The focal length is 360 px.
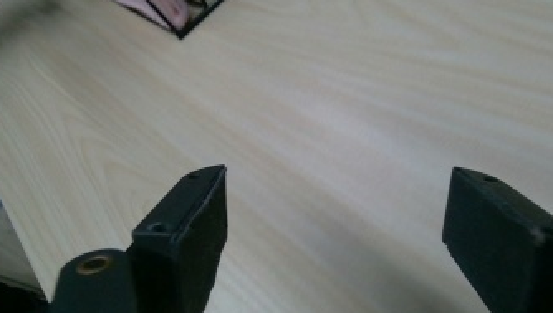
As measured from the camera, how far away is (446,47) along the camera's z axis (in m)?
0.183

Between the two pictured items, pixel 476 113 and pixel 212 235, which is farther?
pixel 476 113

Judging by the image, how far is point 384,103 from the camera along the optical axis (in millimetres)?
180

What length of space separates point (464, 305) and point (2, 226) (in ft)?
1.536

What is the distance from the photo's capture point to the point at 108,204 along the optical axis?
0.223 meters

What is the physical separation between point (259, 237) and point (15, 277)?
32.6cm

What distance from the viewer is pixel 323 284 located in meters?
0.147

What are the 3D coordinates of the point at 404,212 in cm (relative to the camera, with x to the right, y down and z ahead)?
(5.4, 2.4, 14.8)

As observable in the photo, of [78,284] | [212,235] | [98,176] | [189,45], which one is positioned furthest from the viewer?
[189,45]

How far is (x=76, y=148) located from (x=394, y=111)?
0.221 metres

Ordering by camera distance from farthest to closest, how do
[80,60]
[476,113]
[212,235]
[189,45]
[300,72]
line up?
[80,60] → [189,45] → [300,72] → [476,113] → [212,235]

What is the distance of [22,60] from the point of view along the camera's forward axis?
15.11 inches

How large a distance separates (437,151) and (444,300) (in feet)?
0.208

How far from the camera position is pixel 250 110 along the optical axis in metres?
0.216

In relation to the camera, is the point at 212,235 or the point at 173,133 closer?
the point at 212,235

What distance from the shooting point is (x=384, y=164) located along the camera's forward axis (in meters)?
0.163

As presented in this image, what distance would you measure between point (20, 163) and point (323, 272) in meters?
0.257

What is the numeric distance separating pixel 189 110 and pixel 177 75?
0.133 ft

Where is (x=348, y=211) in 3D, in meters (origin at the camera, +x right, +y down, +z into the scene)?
(0.032, 0.024, 0.159)

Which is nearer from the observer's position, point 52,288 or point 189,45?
point 52,288

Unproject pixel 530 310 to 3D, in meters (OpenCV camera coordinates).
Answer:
(0.048, 0.029, 0.065)

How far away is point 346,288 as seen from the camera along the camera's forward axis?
14.2cm

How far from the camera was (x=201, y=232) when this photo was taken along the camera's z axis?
0.079 m
